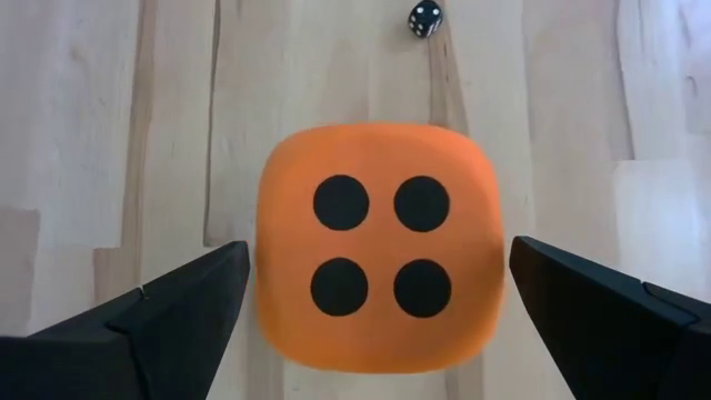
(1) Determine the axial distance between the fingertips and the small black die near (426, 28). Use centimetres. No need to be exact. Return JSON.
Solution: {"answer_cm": 12}
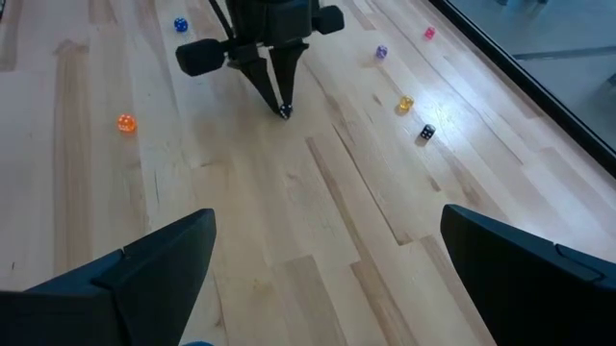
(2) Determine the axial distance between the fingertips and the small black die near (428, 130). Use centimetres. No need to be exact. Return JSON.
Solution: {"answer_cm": 30}
